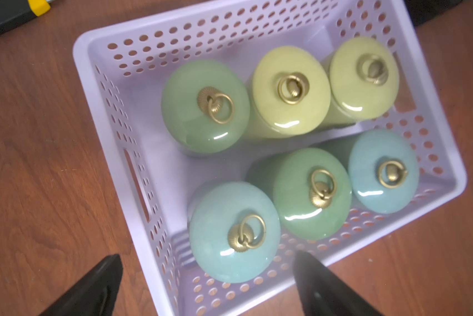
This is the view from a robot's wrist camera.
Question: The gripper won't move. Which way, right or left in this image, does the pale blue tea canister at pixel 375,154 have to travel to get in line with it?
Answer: Left

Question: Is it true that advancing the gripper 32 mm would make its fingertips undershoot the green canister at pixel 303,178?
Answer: Yes

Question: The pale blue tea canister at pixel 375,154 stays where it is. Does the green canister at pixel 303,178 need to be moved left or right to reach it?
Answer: Right

